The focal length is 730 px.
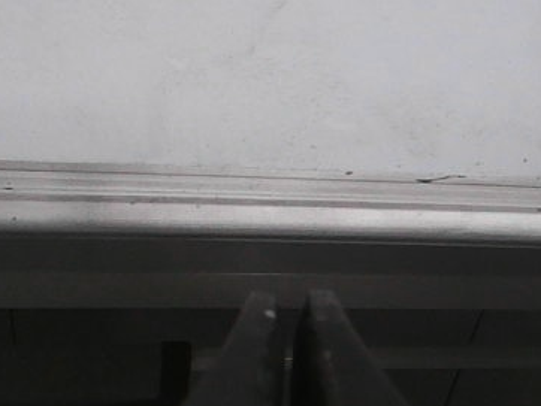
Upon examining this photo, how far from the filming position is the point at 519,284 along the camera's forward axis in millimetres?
231

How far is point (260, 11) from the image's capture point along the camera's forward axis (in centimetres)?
21.5

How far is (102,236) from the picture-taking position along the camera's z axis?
0.656ft

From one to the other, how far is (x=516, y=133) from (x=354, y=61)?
0.055 meters

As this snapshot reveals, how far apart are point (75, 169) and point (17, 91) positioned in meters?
0.027

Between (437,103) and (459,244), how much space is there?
0.140 feet

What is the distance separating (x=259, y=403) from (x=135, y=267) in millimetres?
130

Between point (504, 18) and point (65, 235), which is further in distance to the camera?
point (504, 18)

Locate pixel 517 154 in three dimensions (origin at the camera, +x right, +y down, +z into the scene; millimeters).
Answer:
(76, -15, 225)

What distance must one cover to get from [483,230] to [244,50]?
89 millimetres

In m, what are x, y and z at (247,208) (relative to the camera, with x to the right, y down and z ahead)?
(-0.007, 0.001, 0.212)

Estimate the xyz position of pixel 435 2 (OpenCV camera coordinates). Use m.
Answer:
(0.051, -0.062, 0.222)

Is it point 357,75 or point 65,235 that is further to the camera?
point 357,75

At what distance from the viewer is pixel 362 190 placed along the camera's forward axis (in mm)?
218

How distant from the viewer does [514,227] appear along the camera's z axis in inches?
8.68

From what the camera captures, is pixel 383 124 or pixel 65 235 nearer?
pixel 65 235

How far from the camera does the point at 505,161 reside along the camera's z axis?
225mm

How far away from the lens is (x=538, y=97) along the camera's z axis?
22.7cm

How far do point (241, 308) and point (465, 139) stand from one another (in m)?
0.086

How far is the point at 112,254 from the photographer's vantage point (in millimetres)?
205

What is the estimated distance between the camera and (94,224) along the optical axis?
0.654 feet
